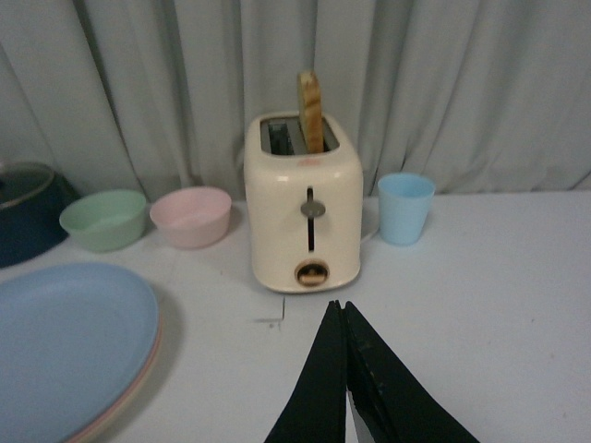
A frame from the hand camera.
* **pixel (322, 147) camera distance:** 435 mm.
* **distance camera to pixel (186, 114):** 551 mm.
* **camera-to-pixel (72, 136) distance:** 552 mm.
